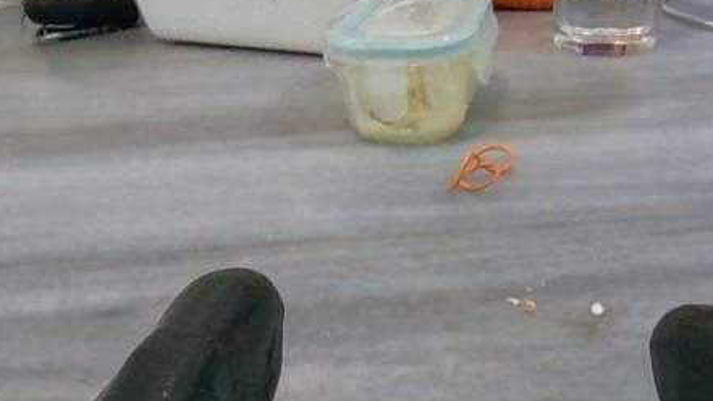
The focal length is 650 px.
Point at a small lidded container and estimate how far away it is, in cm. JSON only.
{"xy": [409, 59], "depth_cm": 24.8}
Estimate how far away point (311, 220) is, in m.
0.229
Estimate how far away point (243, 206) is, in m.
0.240
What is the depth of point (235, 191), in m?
0.249
